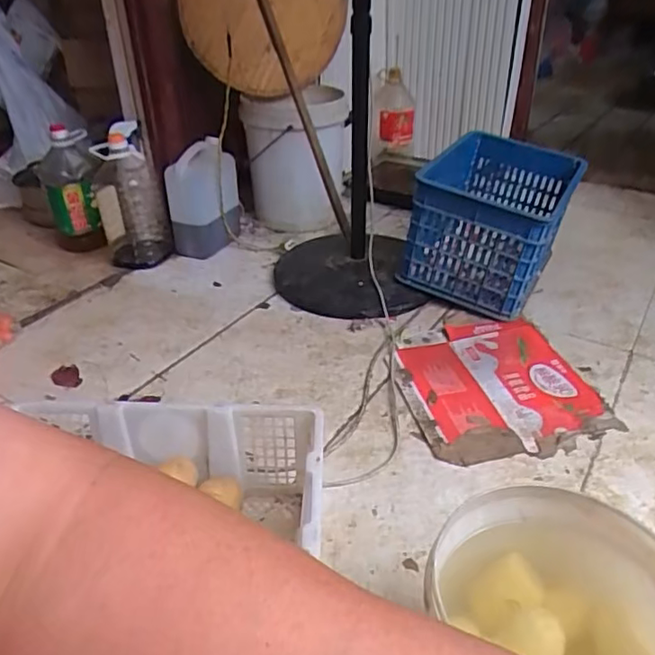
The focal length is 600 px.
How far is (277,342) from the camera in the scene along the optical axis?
1.264m

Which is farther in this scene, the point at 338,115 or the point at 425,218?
the point at 338,115

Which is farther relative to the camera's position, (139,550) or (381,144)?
(381,144)

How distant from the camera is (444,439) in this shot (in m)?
1.015

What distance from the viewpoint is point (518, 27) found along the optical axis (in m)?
2.146

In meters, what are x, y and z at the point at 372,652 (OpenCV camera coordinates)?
(0.015, 0.111, 0.204)

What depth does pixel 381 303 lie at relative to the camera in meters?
1.359

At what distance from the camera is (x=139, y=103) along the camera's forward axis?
140.2cm

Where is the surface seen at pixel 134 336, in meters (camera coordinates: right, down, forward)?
(-0.425, 0.019, 1.316)

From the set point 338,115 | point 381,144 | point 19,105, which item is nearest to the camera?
point 338,115

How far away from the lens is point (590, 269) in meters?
1.484

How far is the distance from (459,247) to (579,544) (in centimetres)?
79.0

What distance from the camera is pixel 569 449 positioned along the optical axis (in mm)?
993

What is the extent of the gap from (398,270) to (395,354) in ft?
0.836

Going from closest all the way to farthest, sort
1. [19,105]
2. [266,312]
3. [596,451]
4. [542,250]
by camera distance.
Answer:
[596,451]
[542,250]
[266,312]
[19,105]

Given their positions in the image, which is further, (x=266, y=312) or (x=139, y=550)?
(x=266, y=312)

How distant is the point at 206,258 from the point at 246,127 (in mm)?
359

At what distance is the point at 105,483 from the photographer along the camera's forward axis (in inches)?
9.21

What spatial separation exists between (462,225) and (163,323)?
0.685m

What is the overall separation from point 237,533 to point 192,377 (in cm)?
97.9

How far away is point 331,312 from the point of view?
136.7 centimetres

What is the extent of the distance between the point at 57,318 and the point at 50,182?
0.384 metres

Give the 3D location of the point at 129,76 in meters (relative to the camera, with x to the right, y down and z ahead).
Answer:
(-0.449, -0.569, 1.351)
